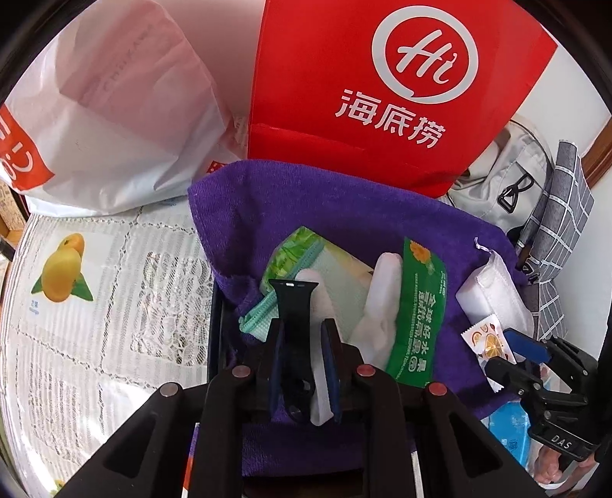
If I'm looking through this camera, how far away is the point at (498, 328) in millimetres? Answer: 164mm
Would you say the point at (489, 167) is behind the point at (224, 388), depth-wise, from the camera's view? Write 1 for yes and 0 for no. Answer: 1
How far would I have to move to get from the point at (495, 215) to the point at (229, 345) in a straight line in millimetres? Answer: 334mm
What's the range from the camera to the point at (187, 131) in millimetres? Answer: 144mm
